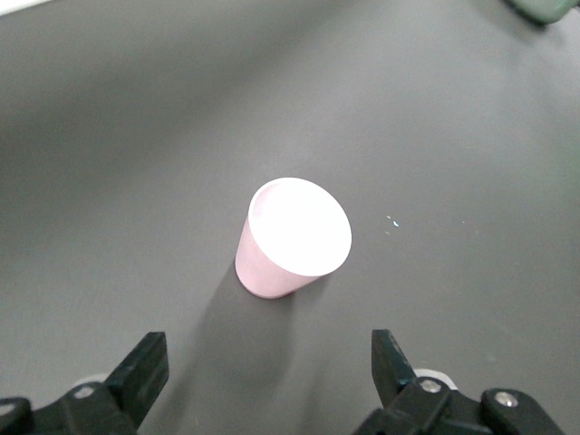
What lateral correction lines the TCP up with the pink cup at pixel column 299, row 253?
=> 1.5cm to the right
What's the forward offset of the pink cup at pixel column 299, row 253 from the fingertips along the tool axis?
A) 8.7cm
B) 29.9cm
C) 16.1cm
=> A) 8.7cm
